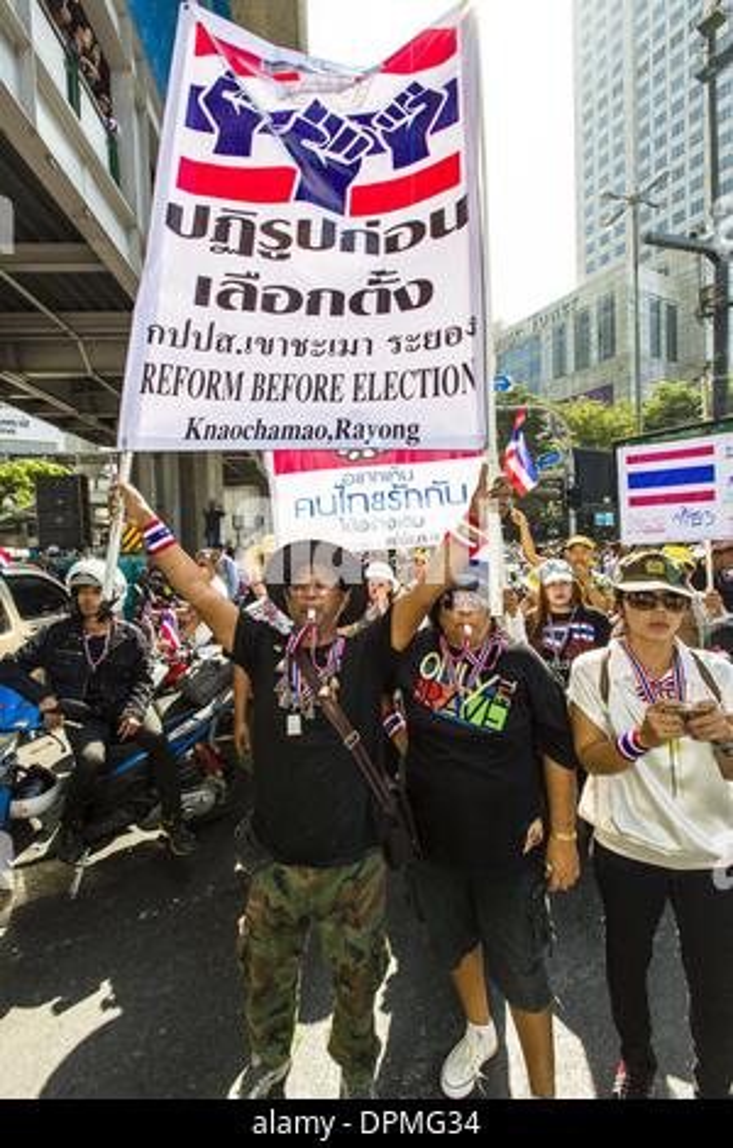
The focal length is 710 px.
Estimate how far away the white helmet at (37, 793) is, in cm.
396.5
